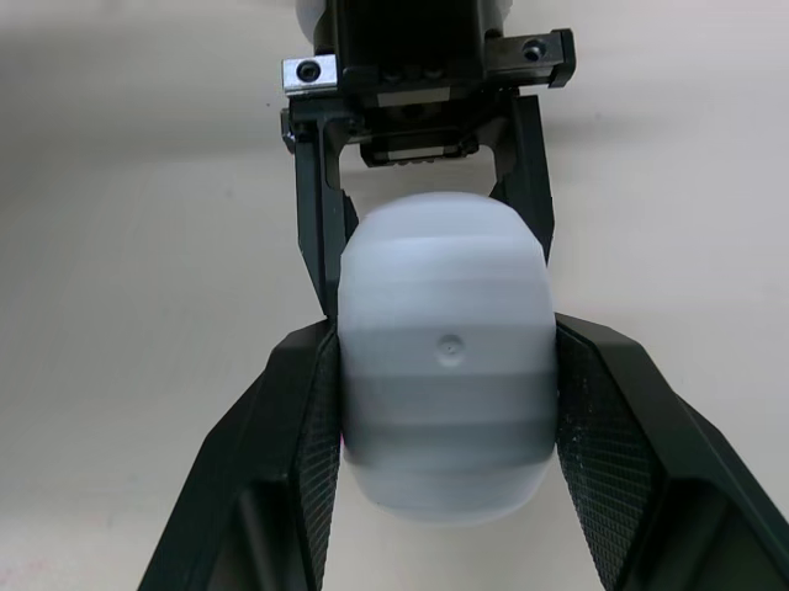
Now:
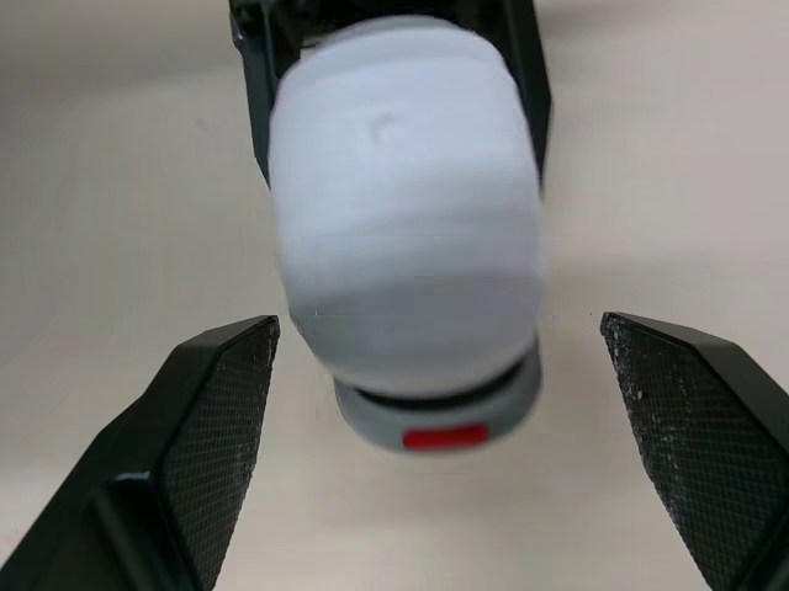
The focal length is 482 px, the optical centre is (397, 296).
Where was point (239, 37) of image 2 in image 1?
[290, 137]
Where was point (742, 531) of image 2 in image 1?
on the gripper
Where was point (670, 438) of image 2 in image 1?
on the gripper
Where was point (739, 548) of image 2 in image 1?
on the gripper
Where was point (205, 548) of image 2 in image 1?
on the gripper
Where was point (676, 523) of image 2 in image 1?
on the gripper
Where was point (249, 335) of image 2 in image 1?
on the gripper
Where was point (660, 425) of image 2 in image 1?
on the gripper
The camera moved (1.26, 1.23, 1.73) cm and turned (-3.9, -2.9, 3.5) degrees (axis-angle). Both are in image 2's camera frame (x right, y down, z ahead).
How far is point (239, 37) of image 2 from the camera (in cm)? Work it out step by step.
In image 1: (290, 137)
Lens distortion: small
Without the rotation = (290, 137) rotated by (3.9, 2.9, -3.5) degrees = (302, 108)
Disparity in y = 108 - 37 = 71 px
Pixels from centre = 108 - 296 = -188 px
Depth = (focal length * move down - pixels from centre * move ahead) / disparity = (482 * 1.23 - (-188) * 1.73) / 71 = (592.86 - (-325.24)) / 71 = 918.1 / 71 = 12.9 cm
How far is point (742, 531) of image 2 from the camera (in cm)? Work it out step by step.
In image 1: it moves with the camera, so can't triangulate
Depth ≈ 6.2 cm
